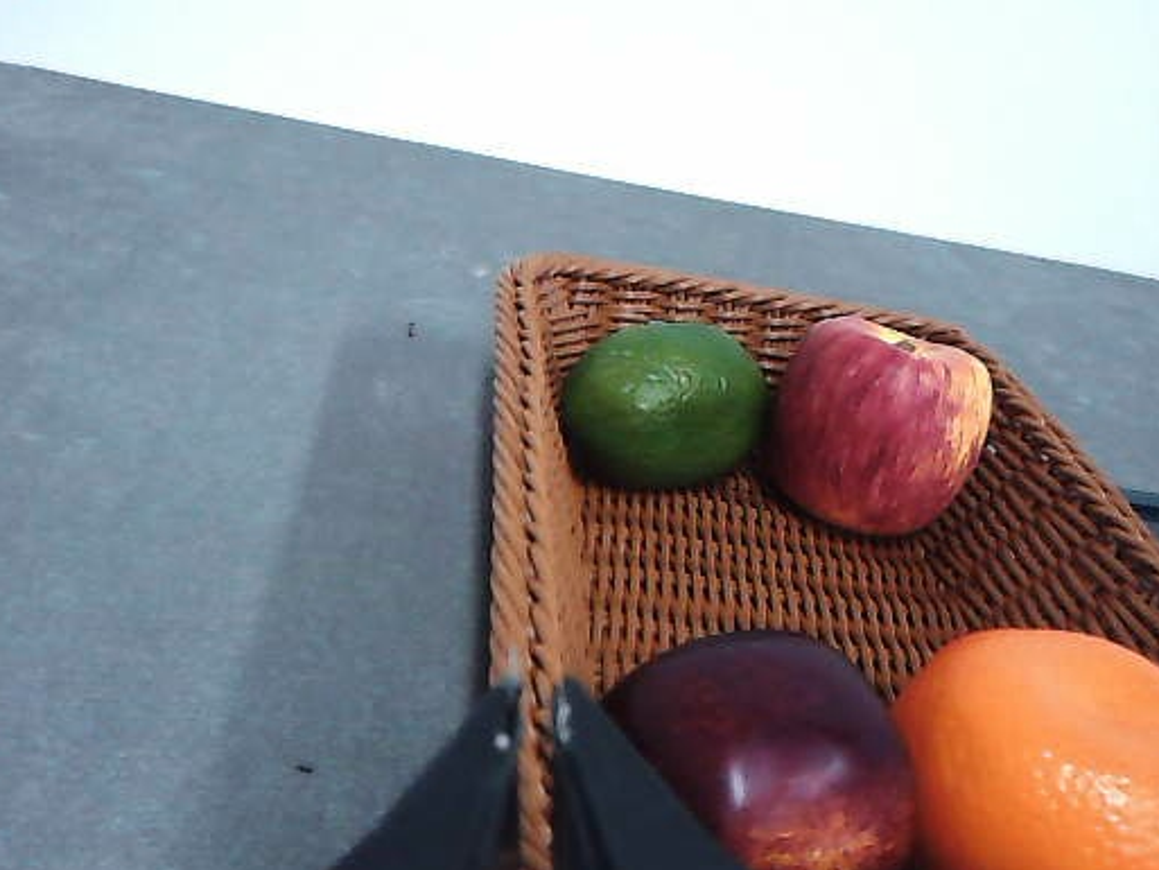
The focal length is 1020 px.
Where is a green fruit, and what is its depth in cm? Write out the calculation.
Pixel: (665, 401)
Edges: (563, 404), (764, 404)
Span in pixels = 764 - 563 = 201 px
Physical span ≈ 7.1 cm
Distance from the camera = focal length × physical span / span in pixels = 1020 × 7.1 / 201 = 36.0 cm
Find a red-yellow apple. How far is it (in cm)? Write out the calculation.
Pixel: (882, 421)
Edges: (778, 399), (976, 461)
Span in pixels = √((976 - 778)² + (461 - 399)²) = 207 px
Physical span ≈ 6.8 cm
Distance from the camera = focal length × physical span / span in pixels = 1020 × 6.8 / 207 = 33.5 cm
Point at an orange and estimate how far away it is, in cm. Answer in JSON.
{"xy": [1076, 773], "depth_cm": 20.9}
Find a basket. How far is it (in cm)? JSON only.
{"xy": [611, 575], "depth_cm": 32.5}
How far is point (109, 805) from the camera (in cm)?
23.5
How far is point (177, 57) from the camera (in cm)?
66.0
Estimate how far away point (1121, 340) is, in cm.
64.6
